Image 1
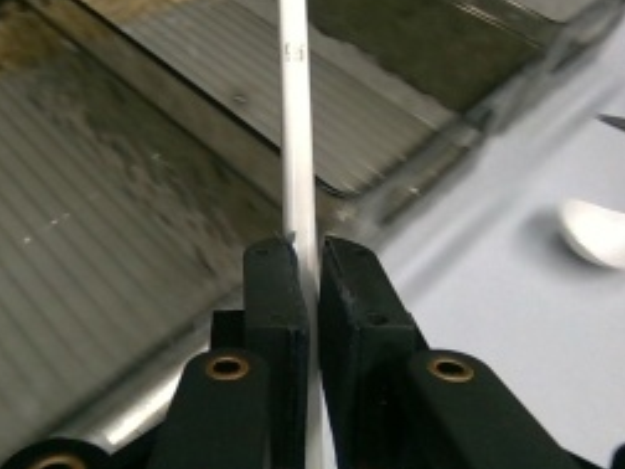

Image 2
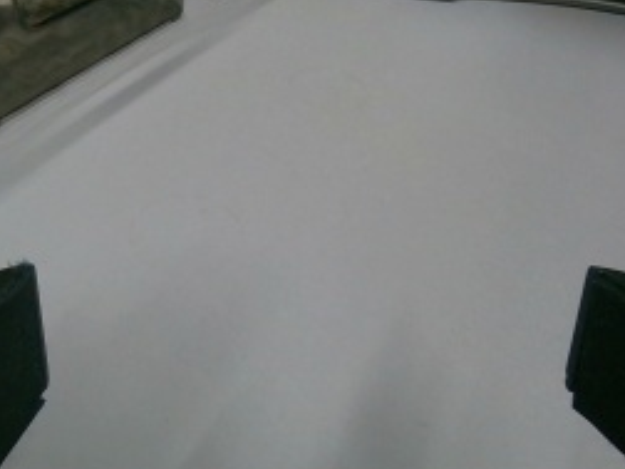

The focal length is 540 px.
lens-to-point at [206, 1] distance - 32 centimetres
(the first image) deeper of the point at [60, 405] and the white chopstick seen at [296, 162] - the point at [60, 405]
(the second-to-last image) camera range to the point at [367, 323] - 8 centimetres
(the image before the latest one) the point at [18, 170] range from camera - 27 centimetres
